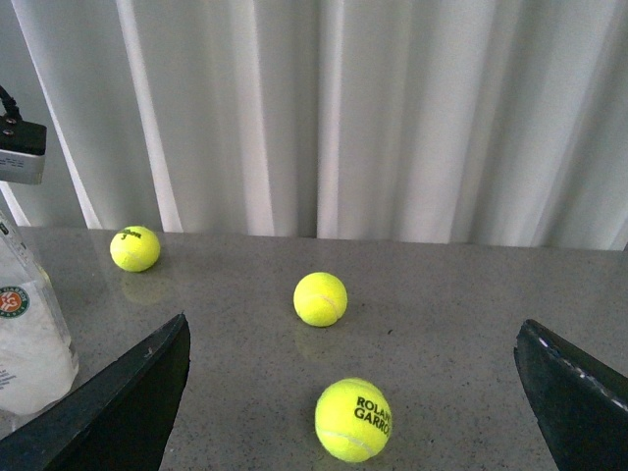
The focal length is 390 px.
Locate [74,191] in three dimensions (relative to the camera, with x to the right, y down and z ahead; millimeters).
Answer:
(-444, -89, 716)

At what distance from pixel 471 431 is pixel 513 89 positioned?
19.15 inches

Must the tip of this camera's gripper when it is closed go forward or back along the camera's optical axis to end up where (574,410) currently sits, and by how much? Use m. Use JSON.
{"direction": "back", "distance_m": 0.021}

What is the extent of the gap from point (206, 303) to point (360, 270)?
0.239 m

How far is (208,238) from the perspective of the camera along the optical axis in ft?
2.304

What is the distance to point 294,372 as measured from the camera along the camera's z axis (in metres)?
0.436

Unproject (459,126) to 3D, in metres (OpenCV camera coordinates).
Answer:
(0.217, -0.170, 0.580)

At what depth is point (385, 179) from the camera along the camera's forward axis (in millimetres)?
667

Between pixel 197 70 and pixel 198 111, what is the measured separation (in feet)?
0.203

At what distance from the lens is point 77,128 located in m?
0.619

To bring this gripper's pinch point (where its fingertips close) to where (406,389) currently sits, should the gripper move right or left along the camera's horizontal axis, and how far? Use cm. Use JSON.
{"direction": "right", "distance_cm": 9.1}

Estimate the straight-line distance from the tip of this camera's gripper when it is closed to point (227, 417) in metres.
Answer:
0.336

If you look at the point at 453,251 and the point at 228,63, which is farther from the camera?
the point at 453,251

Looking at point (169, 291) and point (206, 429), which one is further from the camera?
point (169, 291)

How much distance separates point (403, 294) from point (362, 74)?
1.054 feet

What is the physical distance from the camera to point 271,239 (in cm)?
70.2

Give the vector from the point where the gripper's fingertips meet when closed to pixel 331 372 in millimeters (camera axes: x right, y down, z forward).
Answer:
(11, 126, 337)

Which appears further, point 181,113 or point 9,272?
point 181,113

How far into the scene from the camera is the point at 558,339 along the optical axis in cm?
8.8

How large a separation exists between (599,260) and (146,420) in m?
0.761

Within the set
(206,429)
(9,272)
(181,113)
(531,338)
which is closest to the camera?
(531,338)

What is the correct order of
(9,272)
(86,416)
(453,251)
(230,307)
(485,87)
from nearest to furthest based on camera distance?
(86,416) < (9,272) < (230,307) < (485,87) < (453,251)

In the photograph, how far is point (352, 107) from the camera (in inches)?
22.61

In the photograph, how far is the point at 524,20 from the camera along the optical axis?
0.532 metres

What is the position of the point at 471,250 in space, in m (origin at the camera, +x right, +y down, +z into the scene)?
(0.271, 0.018, 0.674)

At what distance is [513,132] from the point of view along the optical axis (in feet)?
2.021

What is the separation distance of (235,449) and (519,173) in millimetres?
583
